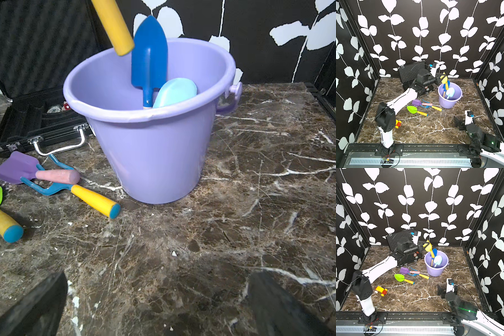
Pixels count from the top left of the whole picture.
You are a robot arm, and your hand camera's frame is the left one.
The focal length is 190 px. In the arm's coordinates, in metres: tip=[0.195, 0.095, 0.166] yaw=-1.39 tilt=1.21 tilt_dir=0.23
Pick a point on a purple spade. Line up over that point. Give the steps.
Purple spade: pixel (14, 170)
Where the gripper would land: (175, 325)
Gap right in the picture ~ -0.323 m
Gap up in the picture ~ 0.245 m
Picture right, in the arm's axes = (cos(yaw), sin(yaw)) = (cos(-1.39), sin(-1.39)) = (0.180, -0.984)
Picture up, in the arm's axes = (-sin(yaw), cos(yaw)) = (0.984, 0.180)
Move = gap right * picture right + gap up * picture up = -0.323 * (0.180, -0.984) + 0.245 * (0.984, 0.180) = (0.183, 0.362) m
Goal = tip + move = (0.195, 0.095) + (0.183, 0.362) = (0.378, 0.457) m
Length of the move = sqrt(0.183**2 + 0.362**2) = 0.406 m
Lined up to begin with (within 0.02 m)? 0.406 >= 0.02, so no
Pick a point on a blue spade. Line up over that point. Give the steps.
Blue spade: pixel (149, 55)
Where the gripper would land: (175, 325)
Gap right in the picture ~ -0.012 m
Gap up in the picture ~ 0.312 m
Picture right, in the arm's axes = (cos(yaw), sin(yaw)) = (cos(-1.39), sin(-1.39)) = (0.180, -0.984)
Picture up, in the arm's axes = (-sin(yaw), cos(yaw)) = (0.984, 0.180)
Move = gap right * picture right + gap up * picture up = -0.012 * (0.180, -0.984) + 0.312 * (0.984, 0.180) = (0.305, 0.068) m
Goal = tip + move = (0.195, 0.095) + (0.305, 0.068) = (0.500, 0.163) m
Length of the move = sqrt(0.305**2 + 0.068**2) = 0.312 m
Lined up to begin with (within 0.02 m)? 0.312 >= 0.02, so no
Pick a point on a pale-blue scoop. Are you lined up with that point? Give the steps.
Pale-blue scoop: pixel (175, 91)
Where the gripper would land: (175, 325)
Gap right in the picture ~ 0.025 m
Gap up in the picture ~ 0.272 m
Picture right, in the arm's axes = (cos(yaw), sin(yaw)) = (cos(-1.39), sin(-1.39)) = (0.180, -0.984)
Picture up, in the arm's axes = (-sin(yaw), cos(yaw)) = (0.984, 0.180)
Move = gap right * picture right + gap up * picture up = 0.025 * (0.180, -0.984) + 0.272 * (0.984, 0.180) = (0.272, 0.024) m
Goal = tip + move = (0.195, 0.095) + (0.272, 0.024) = (0.467, 0.119) m
Length of the move = sqrt(0.272**2 + 0.024**2) = 0.273 m
Lined up (within 0.02 m)? 0.273 >= 0.02, so no
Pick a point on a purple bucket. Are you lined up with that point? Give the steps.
Purple bucket: pixel (156, 151)
Where the gripper would land: (175, 325)
Gap right in the picture ~ -0.005 m
Gap up in the picture ~ 0.135 m
Picture right, in the arm's axes = (cos(yaw), sin(yaw)) = (cos(-1.39), sin(-1.39)) = (0.180, -0.984)
Picture up, in the arm's axes = (-sin(yaw), cos(yaw)) = (0.984, 0.180)
Move = gap right * picture right + gap up * picture up = -0.005 * (0.180, -0.984) + 0.135 * (0.984, 0.180) = (0.132, 0.029) m
Goal = tip + move = (0.195, 0.095) + (0.132, 0.029) = (0.327, 0.124) m
Length of the move = sqrt(0.132**2 + 0.029**2) = 0.135 m
Lined up (within 0.02 m)? 0.135 >= 0.02, so no
